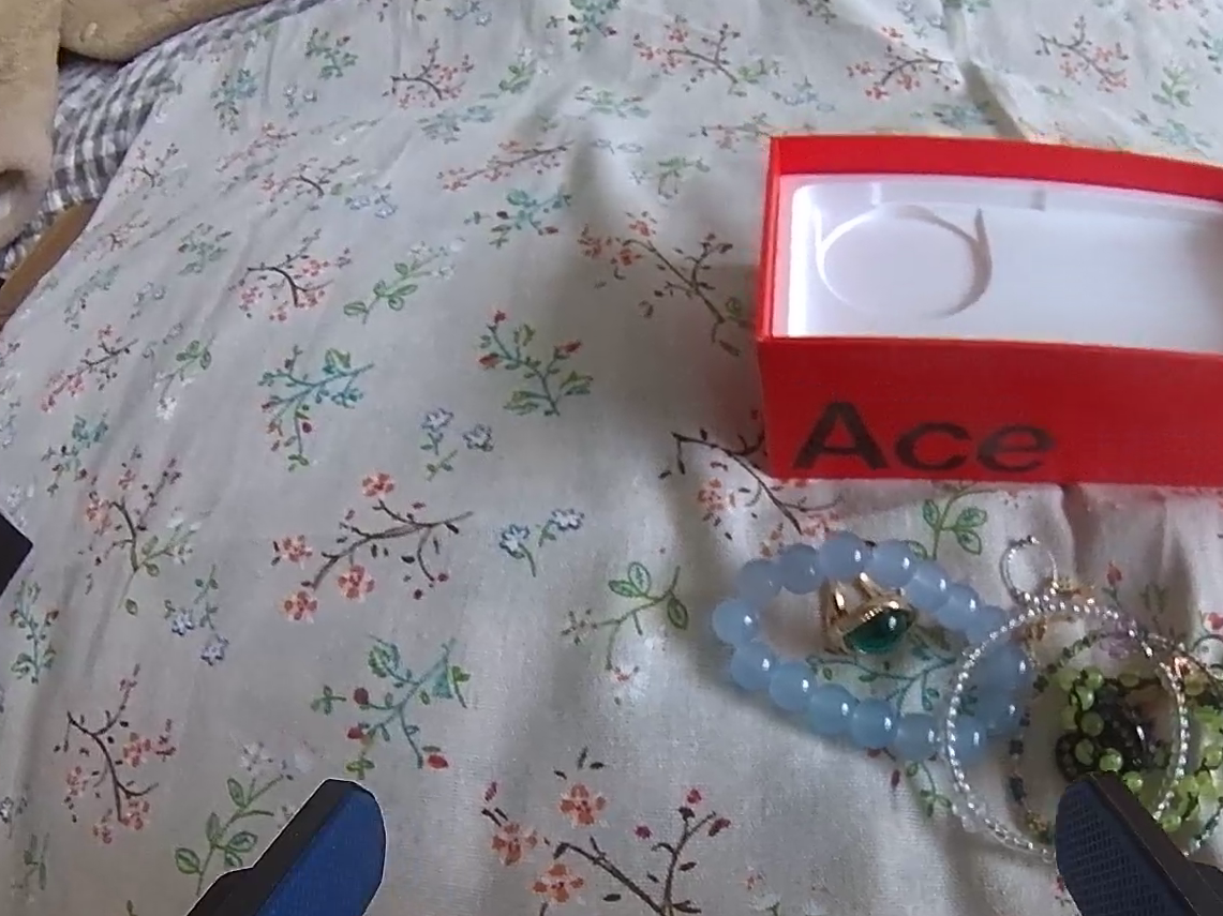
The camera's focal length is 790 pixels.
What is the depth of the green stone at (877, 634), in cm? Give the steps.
Physical span ≈ 1.6 cm
Opposite edges: (856, 652), (907, 611)
Span in pixels = √((907 − 856)² + (652 − 611)²) = 65 px
Depth = focal length × physical span ÷ span in pixels = 790 × 1.6 ÷ 65 = 19.4 cm
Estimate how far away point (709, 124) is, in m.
0.341
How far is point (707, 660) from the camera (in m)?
0.197
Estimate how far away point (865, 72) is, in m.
0.358
